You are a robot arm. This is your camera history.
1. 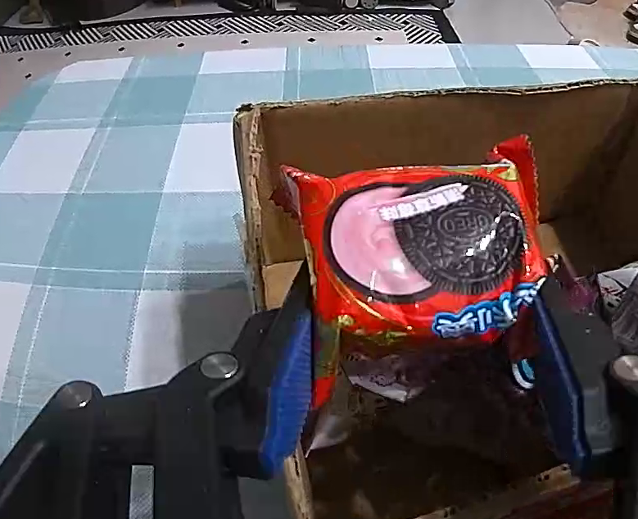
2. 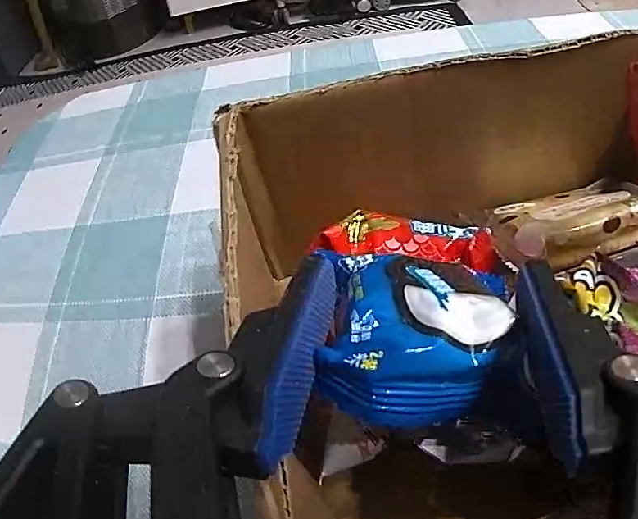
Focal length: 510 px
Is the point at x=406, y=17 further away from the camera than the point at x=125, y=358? Yep
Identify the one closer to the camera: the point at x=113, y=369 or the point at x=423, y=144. The closer one is the point at x=423, y=144.
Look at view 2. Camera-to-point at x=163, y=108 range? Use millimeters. The point at x=163, y=108 sits about 511 mm away.
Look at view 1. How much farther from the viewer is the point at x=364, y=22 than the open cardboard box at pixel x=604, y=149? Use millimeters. 1471 mm behind.
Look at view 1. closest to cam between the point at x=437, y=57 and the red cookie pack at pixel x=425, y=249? Going with the red cookie pack at pixel x=425, y=249.
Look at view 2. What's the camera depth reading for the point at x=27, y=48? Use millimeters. That's 2132 mm.
